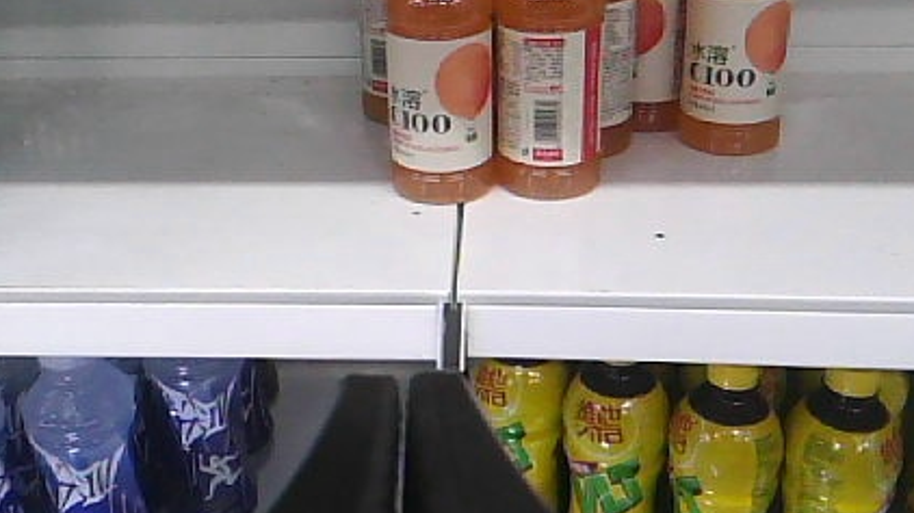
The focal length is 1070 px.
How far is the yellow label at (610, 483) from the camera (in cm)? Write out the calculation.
Physical span: about 5.4 cm
Endpoints: (570, 480), (654, 487)
Span in pixels = sqrt((654 - 570)^2 + (487 - 480)^2) = 84 px
Depth = focal length * physical span / span in pixels = 1070 * 5.4 / 84 = 68.8 cm
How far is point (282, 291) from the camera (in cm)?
56.0
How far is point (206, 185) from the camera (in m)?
0.685
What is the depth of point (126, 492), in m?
0.722
